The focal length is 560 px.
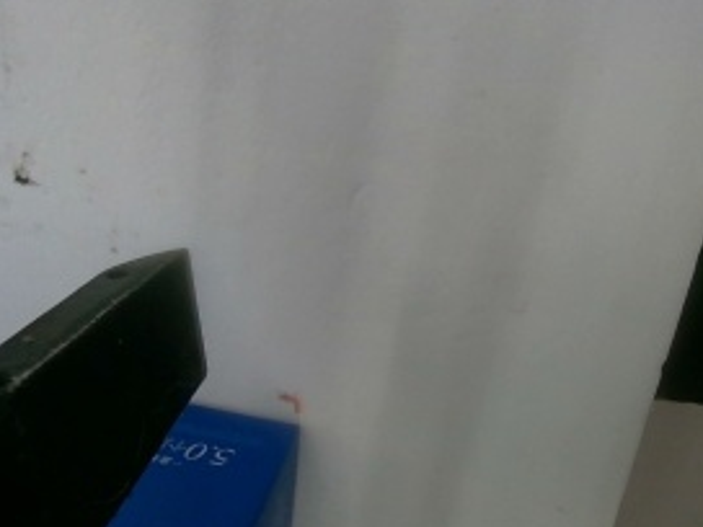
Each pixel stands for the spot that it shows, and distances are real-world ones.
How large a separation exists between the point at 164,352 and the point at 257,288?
0.463ft

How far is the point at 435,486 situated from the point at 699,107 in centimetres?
18.3

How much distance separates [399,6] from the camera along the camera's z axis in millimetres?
185

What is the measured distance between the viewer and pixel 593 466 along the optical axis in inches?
8.90

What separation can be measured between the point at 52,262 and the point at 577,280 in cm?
20.7

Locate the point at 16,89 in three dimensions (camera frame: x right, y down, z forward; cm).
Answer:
(-12.2, -6.4, 21.9)

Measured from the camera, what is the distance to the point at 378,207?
0.682ft

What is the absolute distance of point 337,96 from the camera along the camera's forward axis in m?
0.198

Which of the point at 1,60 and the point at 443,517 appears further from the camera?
the point at 443,517

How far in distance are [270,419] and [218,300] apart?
0.184 feet

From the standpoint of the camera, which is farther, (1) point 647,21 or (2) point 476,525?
(2) point 476,525

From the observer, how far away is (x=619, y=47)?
17.6 cm

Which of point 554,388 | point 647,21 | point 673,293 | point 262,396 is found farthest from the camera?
point 262,396

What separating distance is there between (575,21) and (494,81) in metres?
0.032

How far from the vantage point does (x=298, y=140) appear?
0.205m

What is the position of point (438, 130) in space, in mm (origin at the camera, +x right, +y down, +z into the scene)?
(31, -47, 195)

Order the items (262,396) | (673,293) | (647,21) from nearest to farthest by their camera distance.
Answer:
1. (647,21)
2. (673,293)
3. (262,396)

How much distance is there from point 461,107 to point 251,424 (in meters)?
0.152

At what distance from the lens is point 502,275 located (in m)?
0.207

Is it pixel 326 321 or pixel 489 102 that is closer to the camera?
pixel 489 102

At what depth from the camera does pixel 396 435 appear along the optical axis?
0.236 metres

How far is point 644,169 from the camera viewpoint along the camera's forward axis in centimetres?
18.6

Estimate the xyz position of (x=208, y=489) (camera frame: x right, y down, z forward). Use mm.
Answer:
(-49, 79, 205)
